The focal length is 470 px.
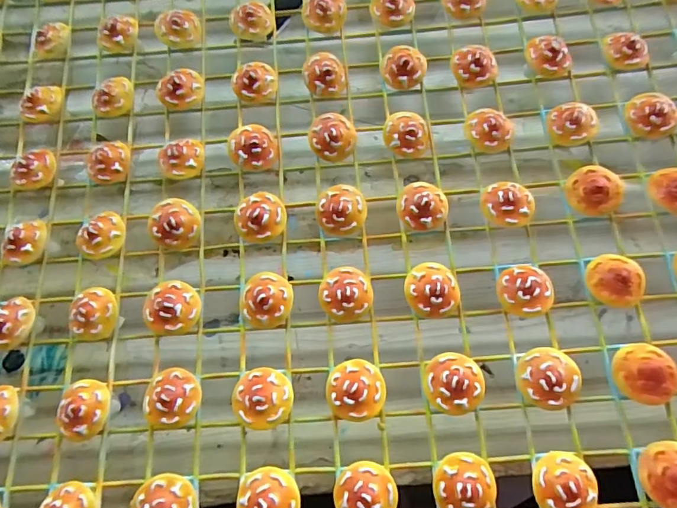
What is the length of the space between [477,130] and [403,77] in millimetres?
40

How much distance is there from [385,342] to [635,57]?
0.16 m

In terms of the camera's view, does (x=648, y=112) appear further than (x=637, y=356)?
Yes

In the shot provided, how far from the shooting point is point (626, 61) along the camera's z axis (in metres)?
0.20

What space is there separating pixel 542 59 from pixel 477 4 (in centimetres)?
4.0

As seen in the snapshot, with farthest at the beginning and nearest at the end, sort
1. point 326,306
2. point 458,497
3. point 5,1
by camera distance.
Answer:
point 5,1, point 326,306, point 458,497

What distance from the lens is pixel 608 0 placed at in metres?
0.20

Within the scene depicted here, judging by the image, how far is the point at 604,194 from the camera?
0.17m

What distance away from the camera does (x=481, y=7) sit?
0.683 ft

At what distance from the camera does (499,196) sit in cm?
17.6

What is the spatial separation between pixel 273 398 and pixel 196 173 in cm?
9.6

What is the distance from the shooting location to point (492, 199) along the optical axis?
0.581ft

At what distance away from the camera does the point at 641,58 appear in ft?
0.64

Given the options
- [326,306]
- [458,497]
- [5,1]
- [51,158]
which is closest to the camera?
[458,497]

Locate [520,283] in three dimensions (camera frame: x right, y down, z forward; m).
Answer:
(0.064, 0.010, 0.165)

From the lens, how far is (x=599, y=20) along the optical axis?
0.21 meters

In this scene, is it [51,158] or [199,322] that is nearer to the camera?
[199,322]

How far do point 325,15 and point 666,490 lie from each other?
21.8 centimetres

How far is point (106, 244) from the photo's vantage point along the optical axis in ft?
0.59

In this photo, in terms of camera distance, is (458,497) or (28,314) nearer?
(458,497)

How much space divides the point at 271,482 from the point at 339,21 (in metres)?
0.19

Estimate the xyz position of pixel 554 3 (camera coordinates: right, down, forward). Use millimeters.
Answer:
(95, -110, 206)

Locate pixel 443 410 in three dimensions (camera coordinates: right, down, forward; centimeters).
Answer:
(3.5, 5.2, 15.5)
